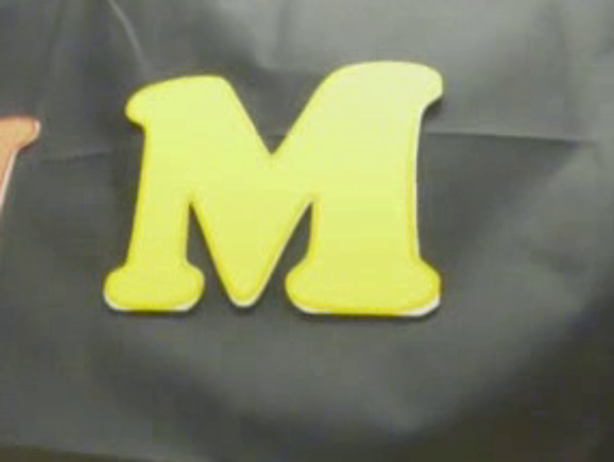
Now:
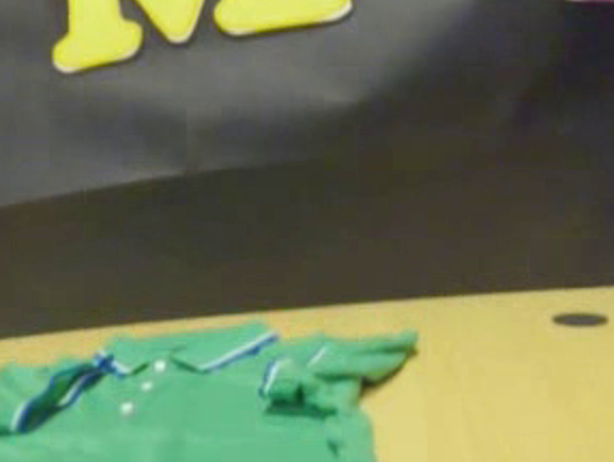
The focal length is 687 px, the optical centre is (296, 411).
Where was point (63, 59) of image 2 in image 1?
[115, 292]
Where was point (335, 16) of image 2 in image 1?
[419, 311]
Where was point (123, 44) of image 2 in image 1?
[182, 292]
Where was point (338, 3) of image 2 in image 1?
[424, 295]
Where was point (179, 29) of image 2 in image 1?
[245, 289]
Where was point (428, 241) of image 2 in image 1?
out of view
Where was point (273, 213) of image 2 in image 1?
out of view
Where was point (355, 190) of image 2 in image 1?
out of view
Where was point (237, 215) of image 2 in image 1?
out of view
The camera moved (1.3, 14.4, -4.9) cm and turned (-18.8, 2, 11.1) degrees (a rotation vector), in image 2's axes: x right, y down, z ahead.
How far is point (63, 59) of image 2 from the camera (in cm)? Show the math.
Same point in image 1: (115, 292)
Lens distortion: too large to triangulate
Depth by eye ≈ 66.2 cm
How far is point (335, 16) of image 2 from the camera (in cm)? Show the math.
Same point in image 1: (419, 311)
Lens distortion: too large to triangulate
Depth by eye ≈ 60.1 cm
